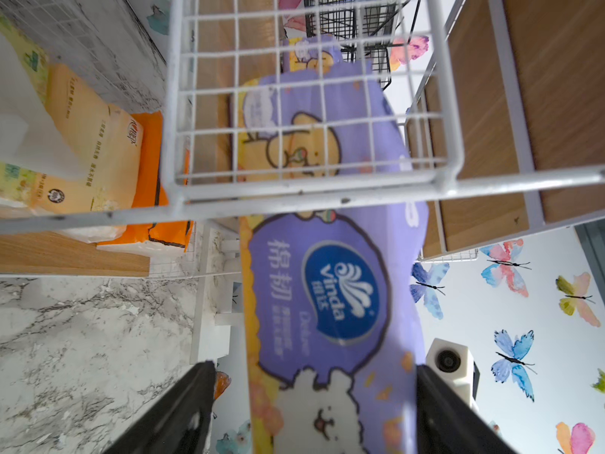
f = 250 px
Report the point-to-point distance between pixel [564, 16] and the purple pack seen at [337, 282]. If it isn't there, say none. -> 17.9 cm
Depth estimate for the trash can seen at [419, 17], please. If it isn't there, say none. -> none
